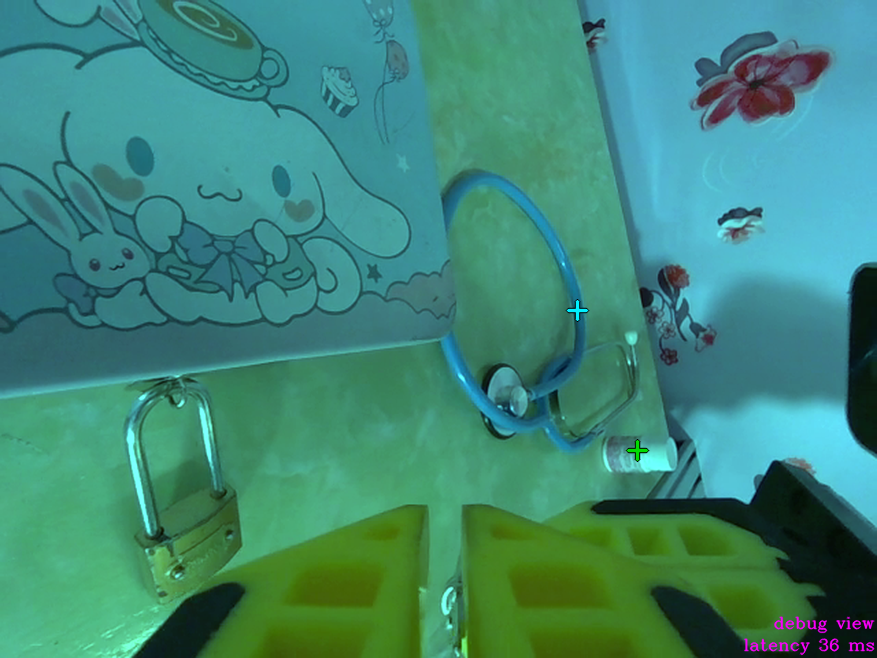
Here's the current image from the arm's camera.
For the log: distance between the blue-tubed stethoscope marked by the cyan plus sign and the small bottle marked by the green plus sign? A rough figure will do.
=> 12 centimetres
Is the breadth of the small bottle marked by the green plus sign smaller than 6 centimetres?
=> yes
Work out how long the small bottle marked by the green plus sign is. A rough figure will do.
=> 6 centimetres
